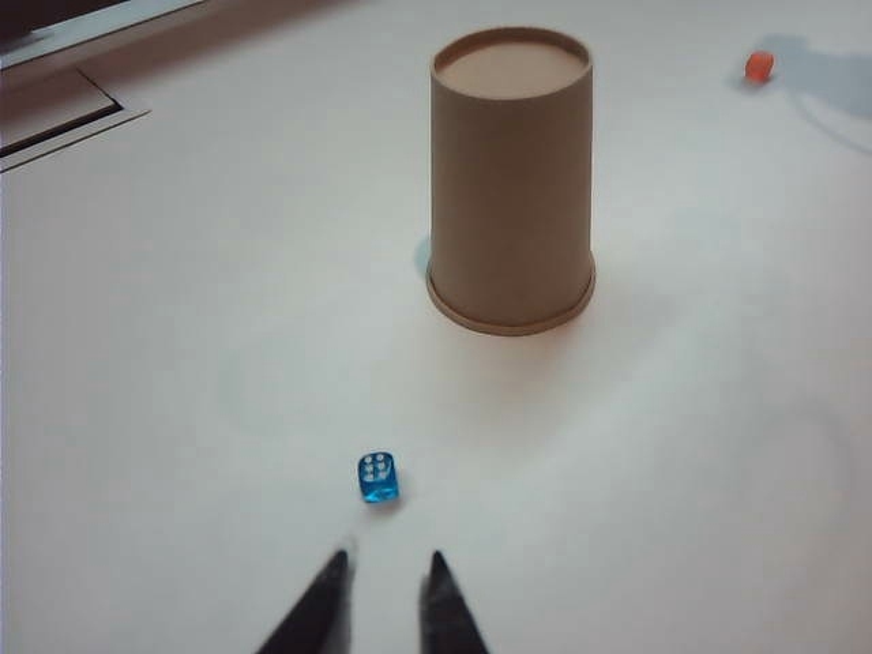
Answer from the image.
The camera sees the blue die at a depth of nineteen centimetres.
